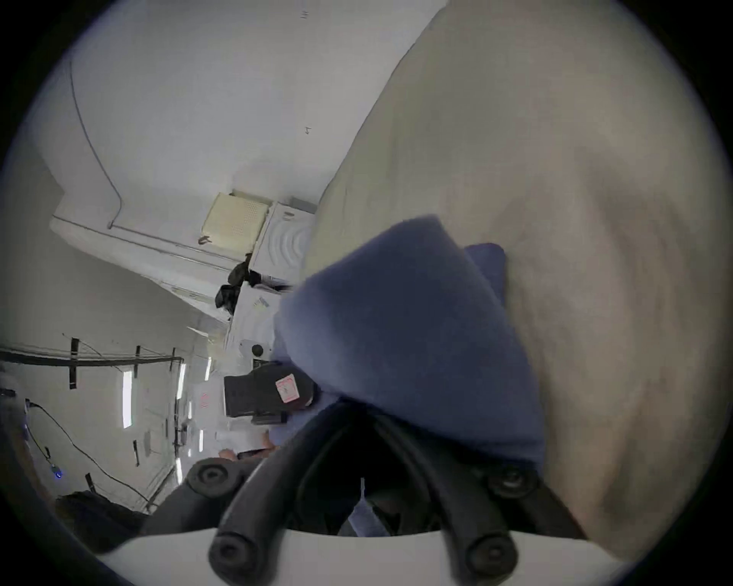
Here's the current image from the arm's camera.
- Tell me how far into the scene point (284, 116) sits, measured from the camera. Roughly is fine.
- It's about 0.85m away.
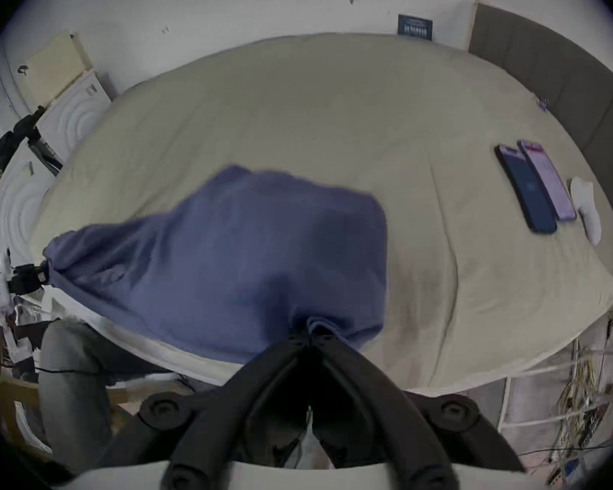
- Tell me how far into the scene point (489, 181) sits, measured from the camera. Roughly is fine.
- It's about 0.19m away.
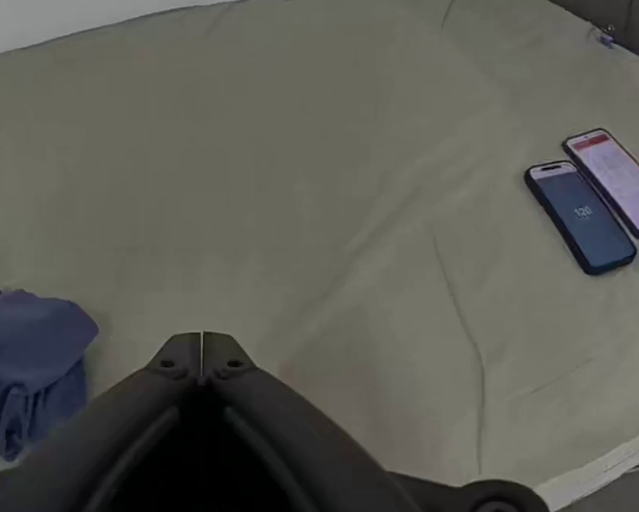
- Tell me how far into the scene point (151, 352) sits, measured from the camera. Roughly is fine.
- It's about 0.34m away.
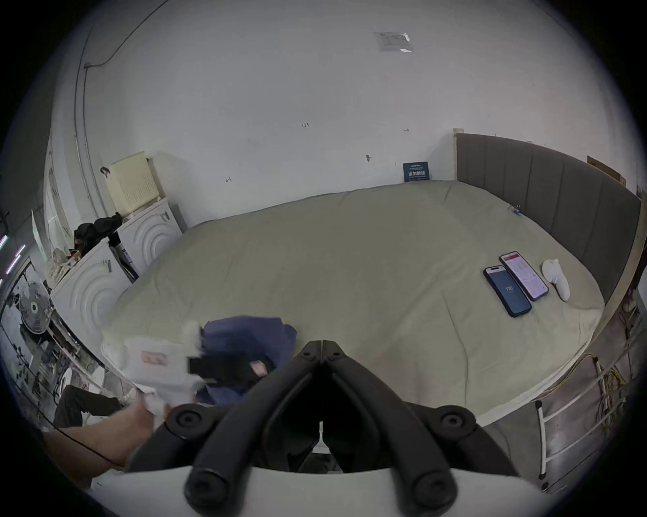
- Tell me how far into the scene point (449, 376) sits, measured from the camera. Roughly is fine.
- It's about 0.22m away.
